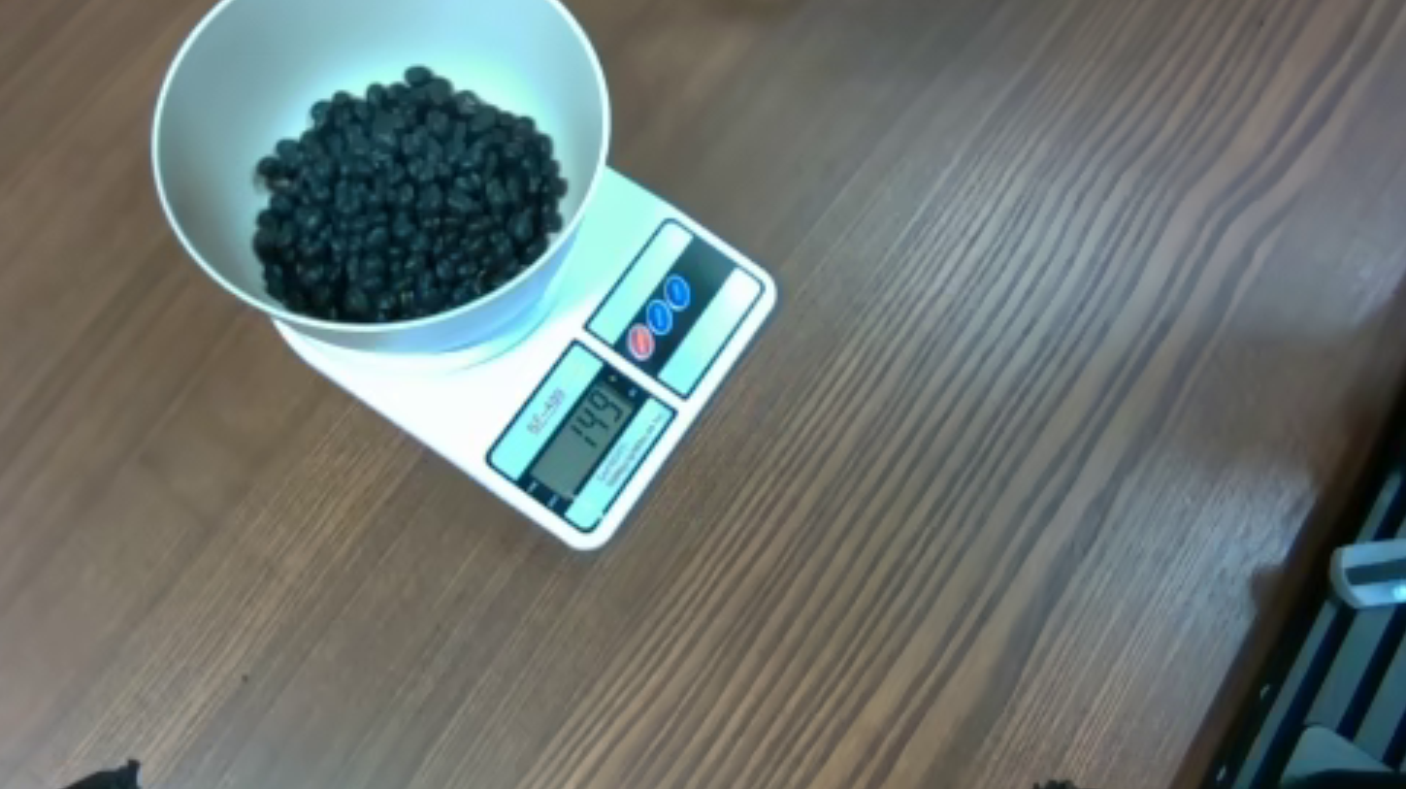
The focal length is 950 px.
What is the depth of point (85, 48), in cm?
47.1
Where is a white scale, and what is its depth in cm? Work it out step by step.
Position in the image: (554, 409)
Endpoints: (435, 449), (624, 179)
Apparent size = sqrt((624 - 435)^2 + (449 - 179)^2) = 330 px
Actual size: about 15.0 cm
Distance = focal length * actual size / apparent size = 950 * 15.0 / 330 = 43.2 cm
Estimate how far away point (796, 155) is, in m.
0.461
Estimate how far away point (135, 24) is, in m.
0.475
